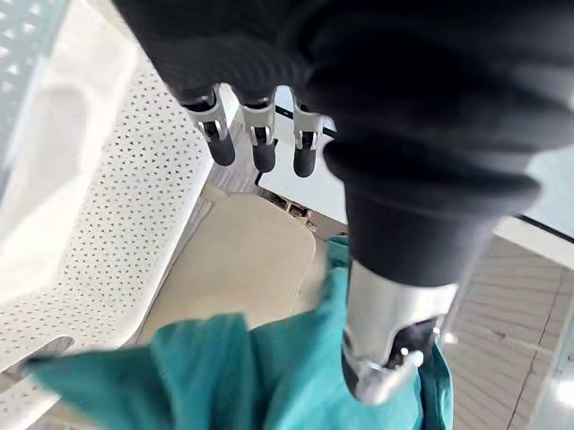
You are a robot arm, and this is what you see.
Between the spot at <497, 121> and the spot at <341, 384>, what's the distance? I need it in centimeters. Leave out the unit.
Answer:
14.3
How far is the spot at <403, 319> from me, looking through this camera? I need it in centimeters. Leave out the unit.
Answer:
6.7
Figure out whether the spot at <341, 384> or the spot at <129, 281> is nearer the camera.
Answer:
spot at <341, 384>
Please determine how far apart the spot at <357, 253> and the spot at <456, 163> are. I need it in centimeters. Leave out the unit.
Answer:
3.1
